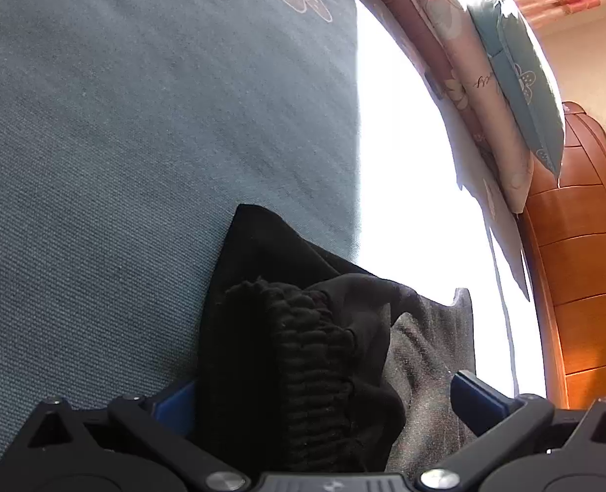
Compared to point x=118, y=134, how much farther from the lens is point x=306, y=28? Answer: about 18.2 centimetres
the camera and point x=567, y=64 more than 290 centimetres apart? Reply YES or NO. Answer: NO
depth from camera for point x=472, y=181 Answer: about 73.8 centimetres
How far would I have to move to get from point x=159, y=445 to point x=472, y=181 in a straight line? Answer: about 80.3 centimetres
